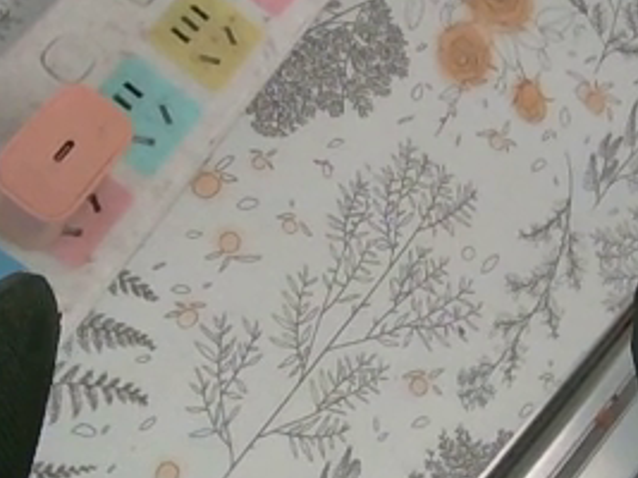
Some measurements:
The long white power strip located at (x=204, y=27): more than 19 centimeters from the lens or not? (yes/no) Yes
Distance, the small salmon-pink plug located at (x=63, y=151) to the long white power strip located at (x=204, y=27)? 9.6 centimeters
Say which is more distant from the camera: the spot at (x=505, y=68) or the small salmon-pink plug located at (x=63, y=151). The spot at (x=505, y=68)
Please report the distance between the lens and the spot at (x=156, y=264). 35.6 centimeters
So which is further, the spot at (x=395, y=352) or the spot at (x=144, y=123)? The spot at (x=395, y=352)
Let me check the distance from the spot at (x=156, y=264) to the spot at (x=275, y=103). 8.5 centimeters
